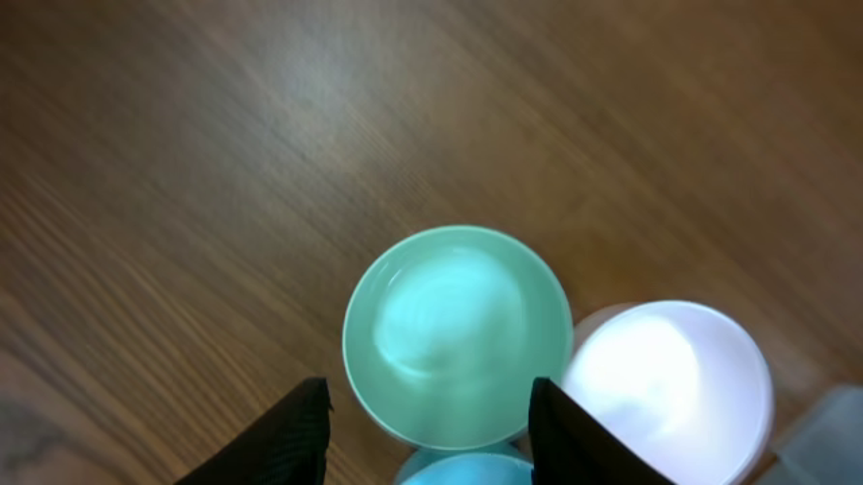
which way to nudge the arm for the light blue bowl at [460, 321], left or right
Right
From this vantage point, how far off is the light blue bowl at [460, 321]? (Unit: metres)
0.273 meters
